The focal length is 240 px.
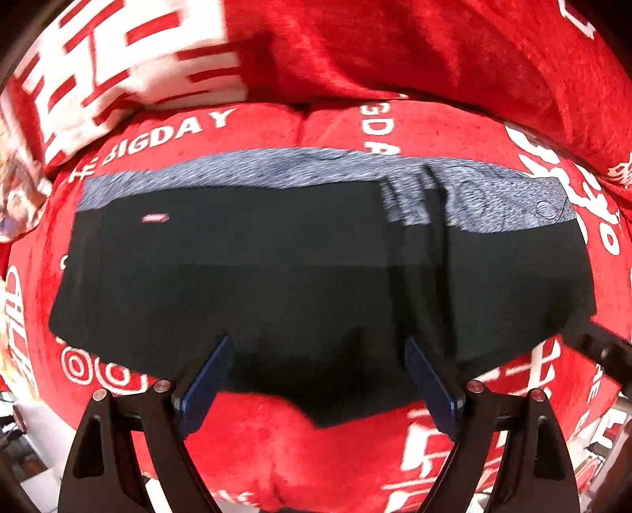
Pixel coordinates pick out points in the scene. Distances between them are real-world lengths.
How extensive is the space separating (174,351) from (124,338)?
0.055 m

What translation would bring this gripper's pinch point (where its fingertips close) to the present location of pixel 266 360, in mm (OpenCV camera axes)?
(-36, 29, 30)

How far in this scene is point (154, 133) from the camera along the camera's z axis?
211 mm

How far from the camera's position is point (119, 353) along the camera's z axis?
0.149m

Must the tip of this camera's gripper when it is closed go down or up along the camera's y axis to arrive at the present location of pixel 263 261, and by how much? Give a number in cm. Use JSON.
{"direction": "up", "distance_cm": 4.1}

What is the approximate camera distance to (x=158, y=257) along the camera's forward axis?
16.8 cm

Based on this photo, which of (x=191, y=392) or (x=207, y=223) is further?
(x=207, y=223)

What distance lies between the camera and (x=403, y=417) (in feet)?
0.529

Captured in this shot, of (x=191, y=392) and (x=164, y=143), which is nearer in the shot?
(x=191, y=392)

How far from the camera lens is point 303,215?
0.591 ft

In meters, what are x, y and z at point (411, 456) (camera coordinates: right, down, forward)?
(0.080, 0.162, 0.154)

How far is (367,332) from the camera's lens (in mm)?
163

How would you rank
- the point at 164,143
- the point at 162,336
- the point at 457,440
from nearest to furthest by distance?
1. the point at 457,440
2. the point at 162,336
3. the point at 164,143

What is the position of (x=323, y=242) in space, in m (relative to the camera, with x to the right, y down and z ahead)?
(0.003, -0.020, 0.176)

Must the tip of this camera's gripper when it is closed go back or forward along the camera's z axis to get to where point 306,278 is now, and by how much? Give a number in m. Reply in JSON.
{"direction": "forward", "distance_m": 0.040}

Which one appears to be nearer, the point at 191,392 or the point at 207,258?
the point at 191,392

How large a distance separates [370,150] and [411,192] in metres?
0.075

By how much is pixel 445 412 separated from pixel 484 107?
0.337 meters

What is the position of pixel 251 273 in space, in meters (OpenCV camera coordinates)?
(-0.048, 0.003, 0.172)

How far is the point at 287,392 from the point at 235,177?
0.552 feet

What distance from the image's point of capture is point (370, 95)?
220mm

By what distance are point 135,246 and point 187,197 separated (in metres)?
0.064

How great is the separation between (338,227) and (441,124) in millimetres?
185

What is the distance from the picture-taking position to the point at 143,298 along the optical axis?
160 millimetres

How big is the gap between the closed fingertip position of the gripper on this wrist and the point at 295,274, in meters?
0.054

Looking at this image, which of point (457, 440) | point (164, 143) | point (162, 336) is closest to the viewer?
point (457, 440)

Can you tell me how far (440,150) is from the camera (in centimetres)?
20.9
